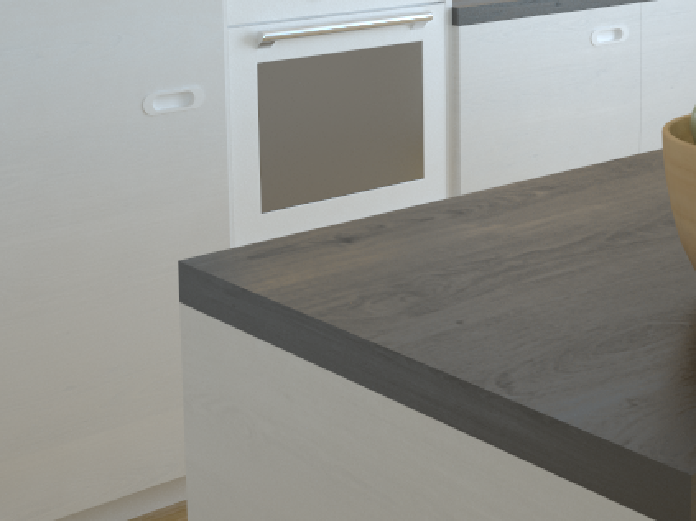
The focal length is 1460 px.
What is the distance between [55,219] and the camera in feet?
8.64

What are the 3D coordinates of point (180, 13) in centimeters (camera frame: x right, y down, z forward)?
(-31, -46, 269)

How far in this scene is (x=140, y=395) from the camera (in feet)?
9.29

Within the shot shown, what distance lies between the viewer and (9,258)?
8.52ft

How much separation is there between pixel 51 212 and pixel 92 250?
113mm

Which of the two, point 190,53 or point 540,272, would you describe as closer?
point 540,272

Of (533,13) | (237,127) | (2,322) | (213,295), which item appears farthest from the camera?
(533,13)

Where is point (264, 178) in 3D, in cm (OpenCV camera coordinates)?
(-17, -16, 292)

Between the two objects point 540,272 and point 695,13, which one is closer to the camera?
point 540,272

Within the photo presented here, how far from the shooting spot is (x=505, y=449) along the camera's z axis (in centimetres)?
105

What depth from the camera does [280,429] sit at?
1.28 metres

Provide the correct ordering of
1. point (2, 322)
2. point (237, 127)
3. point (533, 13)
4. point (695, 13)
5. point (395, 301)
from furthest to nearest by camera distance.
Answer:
1. point (695, 13)
2. point (533, 13)
3. point (237, 127)
4. point (2, 322)
5. point (395, 301)

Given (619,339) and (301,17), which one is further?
(301,17)

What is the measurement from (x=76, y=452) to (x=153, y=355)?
0.22 meters

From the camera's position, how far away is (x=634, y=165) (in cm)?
168

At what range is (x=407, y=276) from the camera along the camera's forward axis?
1.30 meters

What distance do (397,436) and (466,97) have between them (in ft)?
6.89

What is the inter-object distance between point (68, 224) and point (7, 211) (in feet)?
0.40

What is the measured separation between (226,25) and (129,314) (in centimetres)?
57

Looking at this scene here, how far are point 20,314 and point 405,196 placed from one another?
901mm

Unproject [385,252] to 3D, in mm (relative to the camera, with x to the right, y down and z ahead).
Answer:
(36, -8, 1378)

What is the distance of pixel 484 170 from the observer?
326 cm

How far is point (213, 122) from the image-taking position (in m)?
2.79
